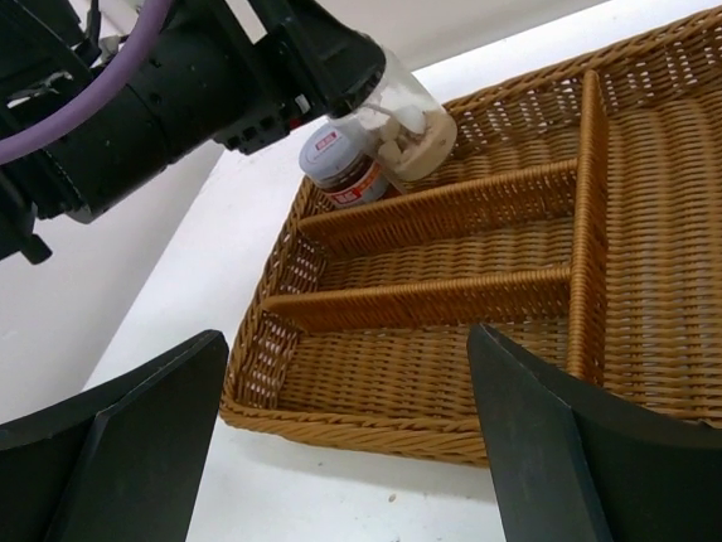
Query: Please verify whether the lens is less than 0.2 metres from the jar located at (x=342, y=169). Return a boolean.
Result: False
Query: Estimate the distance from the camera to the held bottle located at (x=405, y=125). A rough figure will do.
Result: 0.36 metres
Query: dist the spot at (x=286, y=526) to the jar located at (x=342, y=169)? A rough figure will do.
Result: 0.28 metres
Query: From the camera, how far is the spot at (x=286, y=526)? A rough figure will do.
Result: 0.36 metres
